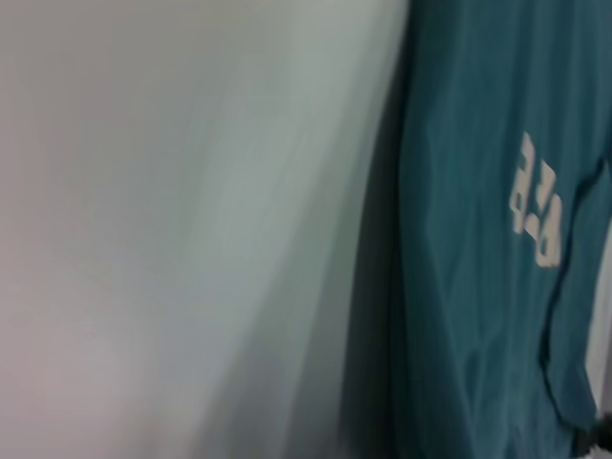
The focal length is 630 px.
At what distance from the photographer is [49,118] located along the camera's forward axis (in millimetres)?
99

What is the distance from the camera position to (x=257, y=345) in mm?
152

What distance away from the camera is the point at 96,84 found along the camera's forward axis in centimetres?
10.6

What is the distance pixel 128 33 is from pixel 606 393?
36.20 inches

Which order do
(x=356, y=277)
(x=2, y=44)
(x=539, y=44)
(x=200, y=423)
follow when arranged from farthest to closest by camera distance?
(x=539, y=44)
(x=356, y=277)
(x=200, y=423)
(x=2, y=44)

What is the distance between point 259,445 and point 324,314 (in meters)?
0.041

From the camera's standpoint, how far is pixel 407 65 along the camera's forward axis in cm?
21.3

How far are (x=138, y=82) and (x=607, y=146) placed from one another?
0.516 meters

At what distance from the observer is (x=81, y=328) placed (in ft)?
0.353

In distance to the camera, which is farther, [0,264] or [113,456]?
[113,456]

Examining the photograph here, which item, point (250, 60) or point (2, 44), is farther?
point (250, 60)

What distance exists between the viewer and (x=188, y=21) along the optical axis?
12.3 cm

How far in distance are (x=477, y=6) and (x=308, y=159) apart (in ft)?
0.359

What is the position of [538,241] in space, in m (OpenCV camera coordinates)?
(0.133, 0.007, 0.362)

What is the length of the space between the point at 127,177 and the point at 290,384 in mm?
78

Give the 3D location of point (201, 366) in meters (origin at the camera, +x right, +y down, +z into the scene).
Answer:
(-0.022, 0.030, 0.136)

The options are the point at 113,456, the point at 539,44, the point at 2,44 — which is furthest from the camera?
the point at 539,44

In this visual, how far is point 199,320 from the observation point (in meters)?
0.134

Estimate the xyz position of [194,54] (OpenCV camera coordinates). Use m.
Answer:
(-0.022, -0.035, 0.126)

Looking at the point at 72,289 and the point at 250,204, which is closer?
the point at 72,289

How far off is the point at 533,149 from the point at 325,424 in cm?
21.9

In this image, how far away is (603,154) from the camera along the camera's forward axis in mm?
519

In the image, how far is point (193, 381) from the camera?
5.26 inches
